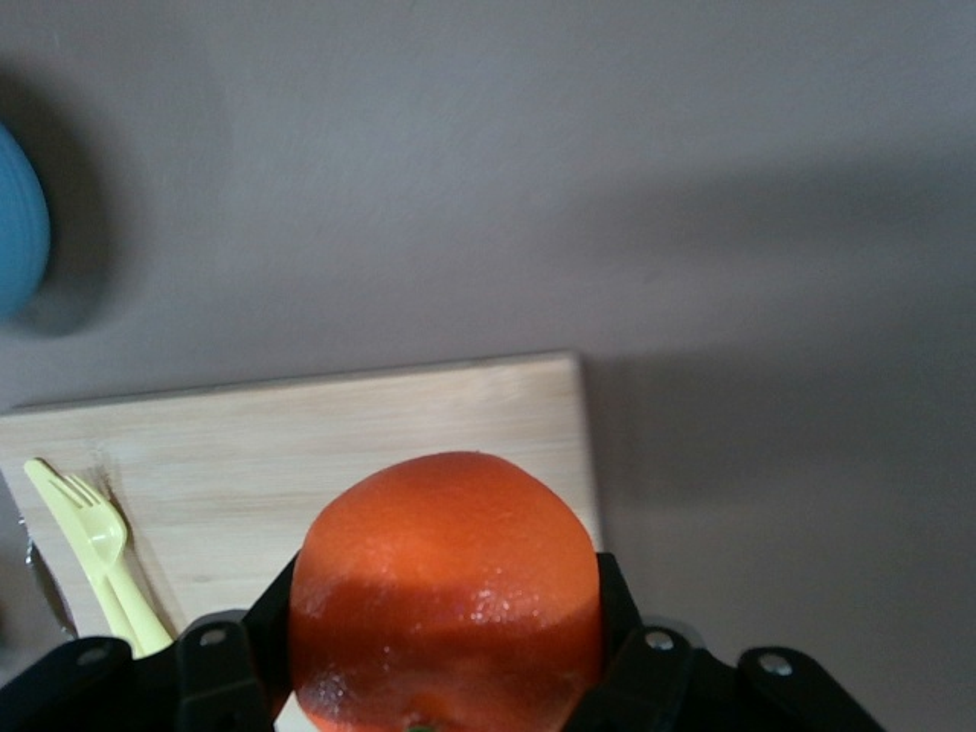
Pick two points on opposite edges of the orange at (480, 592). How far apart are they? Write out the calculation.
Physical size ≈ 6.6 cm
Edges: (292, 592), (598, 592)
Size in pixels = 598 - 292 = 306 px
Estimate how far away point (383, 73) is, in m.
0.247
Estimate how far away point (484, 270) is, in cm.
26.4
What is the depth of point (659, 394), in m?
0.267
